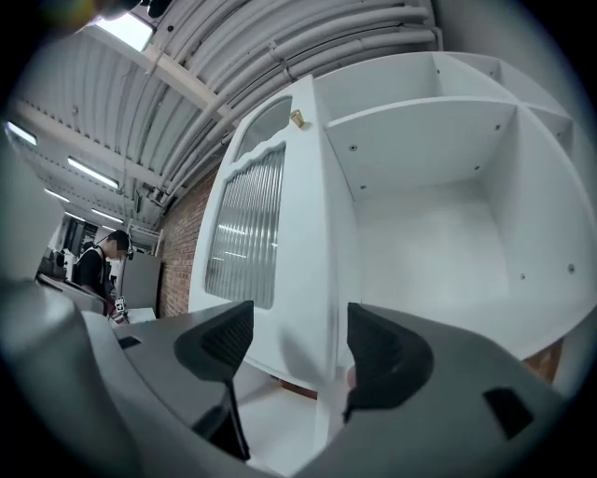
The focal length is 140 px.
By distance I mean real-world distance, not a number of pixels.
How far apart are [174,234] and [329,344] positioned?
2184 mm

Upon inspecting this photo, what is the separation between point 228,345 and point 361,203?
0.41 meters

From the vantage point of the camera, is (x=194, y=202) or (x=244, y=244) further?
(x=194, y=202)

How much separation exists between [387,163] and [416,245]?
195mm

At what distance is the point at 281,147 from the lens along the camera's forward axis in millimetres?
211

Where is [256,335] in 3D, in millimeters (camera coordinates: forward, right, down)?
(132, -46, 110)

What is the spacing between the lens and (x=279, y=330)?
120 millimetres

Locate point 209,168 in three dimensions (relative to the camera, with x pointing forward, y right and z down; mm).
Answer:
(1436, -1085, -812)

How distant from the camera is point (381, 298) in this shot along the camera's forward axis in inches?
11.19

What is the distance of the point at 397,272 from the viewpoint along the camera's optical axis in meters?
0.28

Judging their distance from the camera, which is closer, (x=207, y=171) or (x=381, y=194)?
(x=381, y=194)

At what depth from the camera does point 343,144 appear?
0.707 feet

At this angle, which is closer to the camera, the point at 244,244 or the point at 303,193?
the point at 303,193

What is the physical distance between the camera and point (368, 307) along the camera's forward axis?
7.4cm

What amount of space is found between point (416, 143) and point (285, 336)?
0.35m

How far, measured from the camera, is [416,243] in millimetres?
273

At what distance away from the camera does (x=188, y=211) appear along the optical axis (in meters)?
1.40

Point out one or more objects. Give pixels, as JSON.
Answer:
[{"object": "person", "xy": [99, 261]}]
